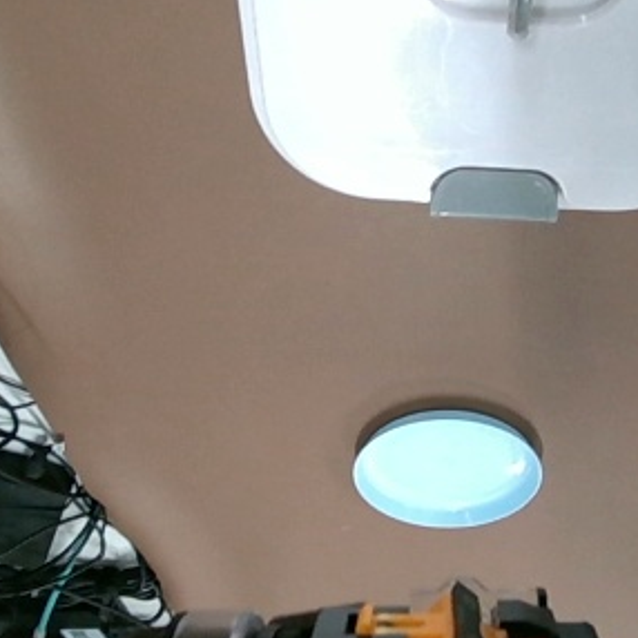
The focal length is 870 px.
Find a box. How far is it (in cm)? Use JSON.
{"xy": [369, 72], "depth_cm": 38.7}
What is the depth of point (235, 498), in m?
0.92
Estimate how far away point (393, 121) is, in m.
0.40
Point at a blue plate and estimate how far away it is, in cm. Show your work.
Position in the image: (449, 467)
Endpoints: (353, 468), (540, 468)
Size in pixels = 540 - 353 = 187 px
True size ~ 18.3 cm
Distance from the camera = focal length * true size / size in pixels = 870 * 18.3 / 187 = 85.1 cm
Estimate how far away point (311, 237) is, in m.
0.65
